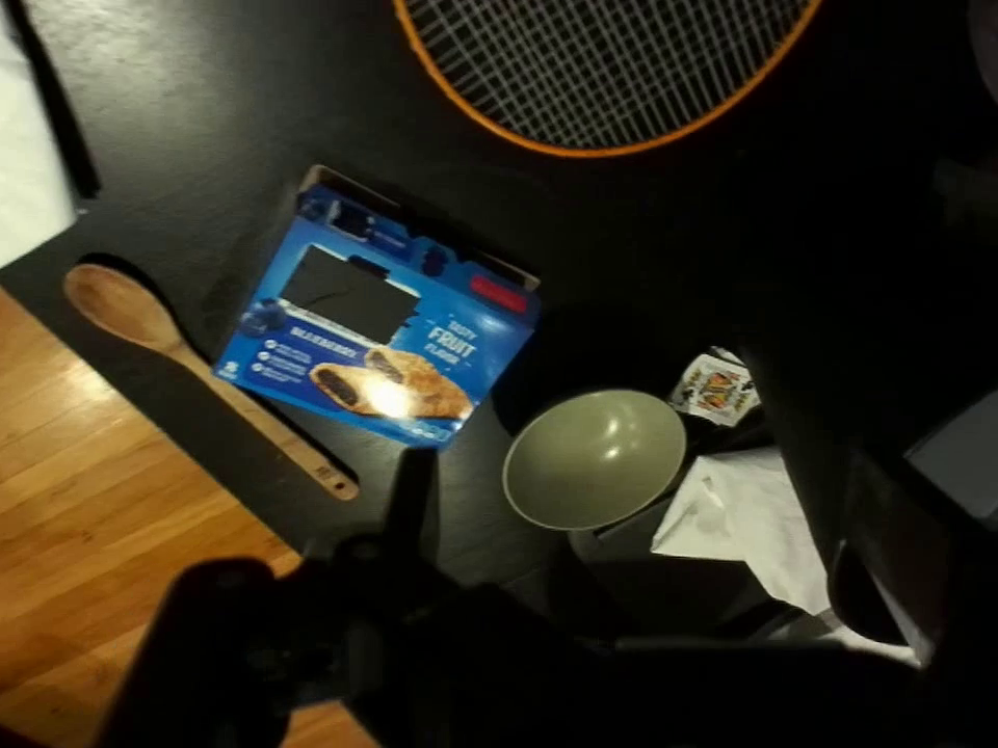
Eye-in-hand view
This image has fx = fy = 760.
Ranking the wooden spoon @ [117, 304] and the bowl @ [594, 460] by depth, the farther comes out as the bowl.
